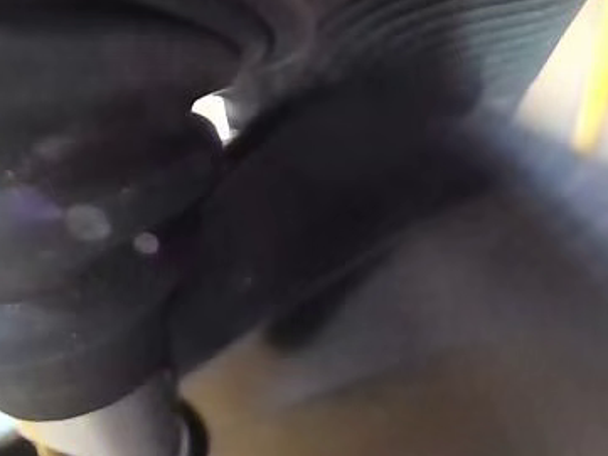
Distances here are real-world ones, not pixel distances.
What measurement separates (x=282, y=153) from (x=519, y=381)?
56 mm

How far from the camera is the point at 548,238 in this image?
0.284 ft

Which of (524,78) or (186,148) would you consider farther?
(524,78)

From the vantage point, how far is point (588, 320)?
8.0 cm

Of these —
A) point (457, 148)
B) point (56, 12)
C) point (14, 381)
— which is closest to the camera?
point (56, 12)

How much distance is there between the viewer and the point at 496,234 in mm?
90

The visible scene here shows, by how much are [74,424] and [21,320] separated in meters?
0.025

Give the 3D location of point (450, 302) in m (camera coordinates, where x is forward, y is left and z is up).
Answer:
(0.087, -0.025, -0.013)

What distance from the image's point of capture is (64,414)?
0.076 m

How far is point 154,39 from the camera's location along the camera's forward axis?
0.050m

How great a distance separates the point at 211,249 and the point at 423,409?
4.6 centimetres

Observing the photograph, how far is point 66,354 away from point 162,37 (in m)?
0.045

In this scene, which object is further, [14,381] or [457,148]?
[457,148]

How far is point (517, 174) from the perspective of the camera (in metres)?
0.092

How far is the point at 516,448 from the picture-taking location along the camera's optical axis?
0.075 m

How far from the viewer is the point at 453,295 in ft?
0.286

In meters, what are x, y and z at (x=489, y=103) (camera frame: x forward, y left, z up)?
(0.104, -0.035, 0.023)

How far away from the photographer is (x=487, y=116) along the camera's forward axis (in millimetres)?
99

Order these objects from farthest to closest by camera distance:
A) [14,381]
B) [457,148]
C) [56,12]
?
1. [457,148]
2. [14,381]
3. [56,12]

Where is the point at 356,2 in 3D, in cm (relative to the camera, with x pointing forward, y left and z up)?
(7.9, -0.7, 3.2)

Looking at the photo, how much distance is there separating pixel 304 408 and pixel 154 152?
57 mm

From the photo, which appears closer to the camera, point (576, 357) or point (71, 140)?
point (71, 140)
